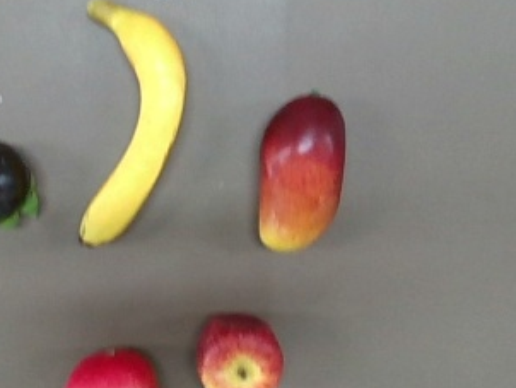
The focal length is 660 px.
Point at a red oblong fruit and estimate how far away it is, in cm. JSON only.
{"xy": [303, 134], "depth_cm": 47.7}
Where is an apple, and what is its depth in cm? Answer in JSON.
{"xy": [240, 356], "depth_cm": 49.2}
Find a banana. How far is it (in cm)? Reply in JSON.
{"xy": [152, 50], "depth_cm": 48.9}
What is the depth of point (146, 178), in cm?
50.7
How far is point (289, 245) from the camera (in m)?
0.502
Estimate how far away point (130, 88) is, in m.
0.526
